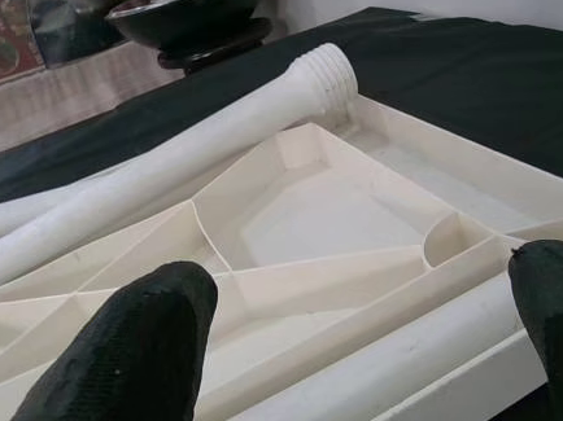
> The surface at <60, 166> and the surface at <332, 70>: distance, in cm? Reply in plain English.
Just about 35.8 centimeters.
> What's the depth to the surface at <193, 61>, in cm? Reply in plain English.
Maybe 106.3 centimeters.
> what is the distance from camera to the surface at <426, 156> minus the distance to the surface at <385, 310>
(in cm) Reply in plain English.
14.7 centimeters.
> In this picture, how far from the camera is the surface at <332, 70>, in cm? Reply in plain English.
It's 40.7 centimeters away.
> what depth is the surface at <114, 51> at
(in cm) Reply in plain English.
126.2 centimeters.
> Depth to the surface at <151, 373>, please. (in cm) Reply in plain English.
It's about 7.4 centimeters away.
